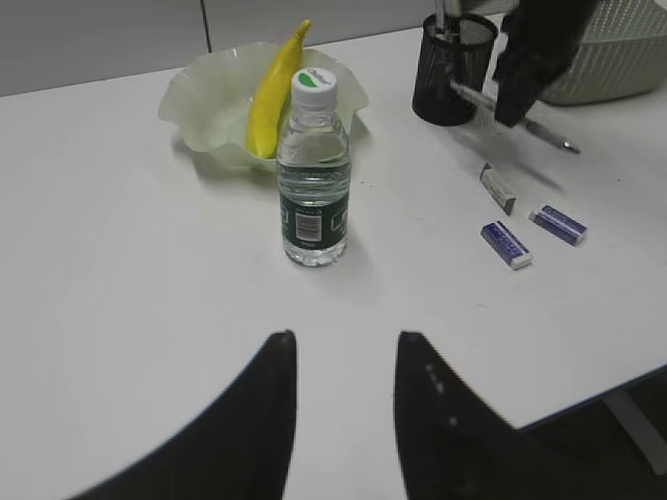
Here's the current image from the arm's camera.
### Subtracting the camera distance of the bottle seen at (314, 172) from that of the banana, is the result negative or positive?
positive

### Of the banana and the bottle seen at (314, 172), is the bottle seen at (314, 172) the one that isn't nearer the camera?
no

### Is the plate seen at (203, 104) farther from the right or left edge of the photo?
right

